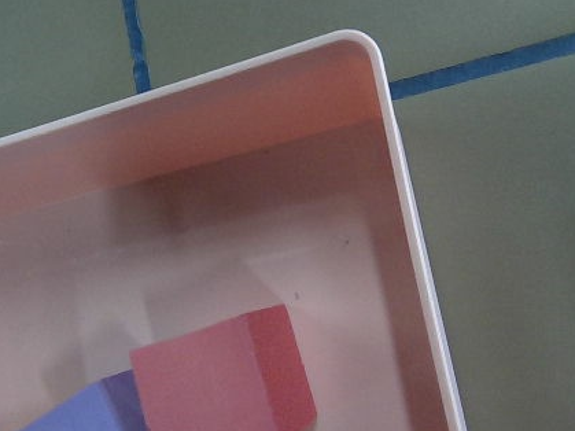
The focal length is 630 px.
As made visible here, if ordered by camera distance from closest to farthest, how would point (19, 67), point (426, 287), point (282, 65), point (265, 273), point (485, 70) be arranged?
point (426, 287) < point (282, 65) < point (485, 70) < point (265, 273) < point (19, 67)

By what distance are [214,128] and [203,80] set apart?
0.182ft

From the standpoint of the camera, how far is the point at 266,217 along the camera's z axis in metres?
0.353

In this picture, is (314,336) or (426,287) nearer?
(426,287)

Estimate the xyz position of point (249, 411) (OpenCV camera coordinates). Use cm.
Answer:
(-1.7, 8.6, 28.5)

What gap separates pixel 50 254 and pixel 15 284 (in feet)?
0.104

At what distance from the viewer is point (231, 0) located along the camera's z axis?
1.218 feet

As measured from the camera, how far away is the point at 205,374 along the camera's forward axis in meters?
0.292

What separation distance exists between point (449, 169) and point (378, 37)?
0.082 m

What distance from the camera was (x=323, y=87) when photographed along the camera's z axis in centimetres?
28.1

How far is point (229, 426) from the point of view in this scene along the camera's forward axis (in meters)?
0.287

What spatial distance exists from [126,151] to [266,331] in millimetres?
116

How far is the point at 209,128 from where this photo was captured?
0.310 metres

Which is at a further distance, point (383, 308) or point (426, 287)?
point (383, 308)

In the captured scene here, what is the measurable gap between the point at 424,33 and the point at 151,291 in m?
0.211

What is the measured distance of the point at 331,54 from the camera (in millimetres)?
249

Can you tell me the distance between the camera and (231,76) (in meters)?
0.255

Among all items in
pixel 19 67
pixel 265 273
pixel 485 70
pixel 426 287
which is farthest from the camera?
pixel 19 67

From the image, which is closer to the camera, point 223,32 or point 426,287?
point 426,287

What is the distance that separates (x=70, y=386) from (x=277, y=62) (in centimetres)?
24.7

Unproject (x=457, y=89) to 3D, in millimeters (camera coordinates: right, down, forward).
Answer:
(88, -65, 328)

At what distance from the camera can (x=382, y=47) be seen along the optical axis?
1.121 ft

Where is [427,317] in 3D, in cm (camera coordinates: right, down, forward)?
(4.9, 3.6, 22.6)
